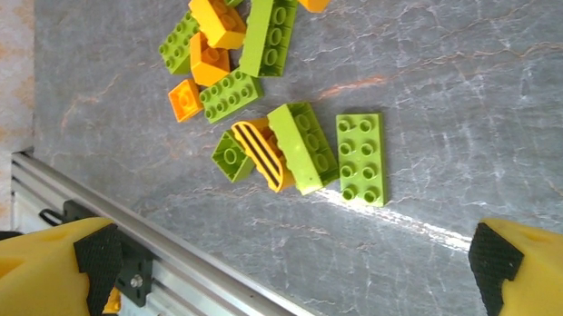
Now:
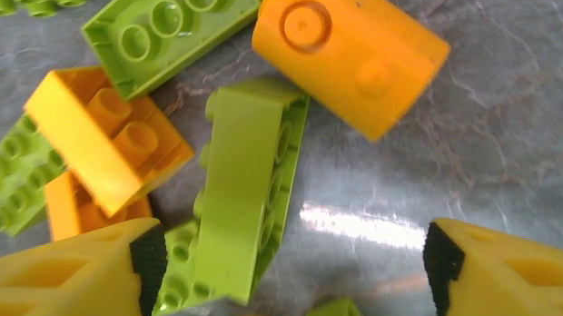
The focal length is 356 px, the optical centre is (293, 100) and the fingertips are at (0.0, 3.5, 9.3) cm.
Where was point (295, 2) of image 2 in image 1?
out of view
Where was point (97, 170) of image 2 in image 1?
[211, 28]
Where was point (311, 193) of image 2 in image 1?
[296, 49]
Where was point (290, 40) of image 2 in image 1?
out of view
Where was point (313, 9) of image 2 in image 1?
out of view
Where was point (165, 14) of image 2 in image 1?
out of view
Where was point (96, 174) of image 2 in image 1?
[210, 30]
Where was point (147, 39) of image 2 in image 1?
out of view
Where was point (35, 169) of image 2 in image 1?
[186, 38]
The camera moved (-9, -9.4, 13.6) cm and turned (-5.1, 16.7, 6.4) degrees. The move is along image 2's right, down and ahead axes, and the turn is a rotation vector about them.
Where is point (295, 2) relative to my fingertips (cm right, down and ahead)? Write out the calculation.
Same point in image 1: out of view, so can't triangulate
Depth ≈ 8.7 cm
Right of the camera = (x - centre x) * depth / focal length = (295 - 293) * 8.7 / 356 = 0.0 cm
Down from the camera = (y - centre y) * depth / focal length = (2 - 100) * 8.7 / 356 = -2.4 cm
From the fingertips = (right, down, depth) - fingertips = (0.0, -2.4, 8.7) - (0.0, 3.5, 9.3) = (0.0, -5.9, -0.6) cm
If I closed now, would that point be between the fingertips? no
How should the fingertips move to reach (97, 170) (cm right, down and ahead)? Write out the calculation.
Same point in image 1: (211, 28)
Lens distortion: small
Corrected for the turn = (211, 28) rotated by (5.1, -16.7, -6.4) degrees = (76, 0)
Disparity in y = 0 - 170 = -170 px
Pixels from centre = 0 - 100 = -100 px
Depth = (focal length * move down - pixels from centre * move ahead) / disparity = (356 * (-9.4) - (-100) * 13.6) / (-170) = (-3346.4 - (-1360)) / (-170) = -1986.4 / (-170) = 11.7 cm
Right of the camera = (x - centre x) * depth / focal length = (97 - 293) * 11.7 / 356 = -6.4 cm
Down from the camera = (y - centre y) * depth / focal length = (170 - 100) * 11.7 / 356 = 2.3 cm
From the fingertips = (right, down, depth) - fingertips = (-6.4, 2.3, 11.7) - (0.0, 3.5, 9.3) = (-6.4, -1.2, 2.4) cm
If I closed now, would that point be between the fingertips? no
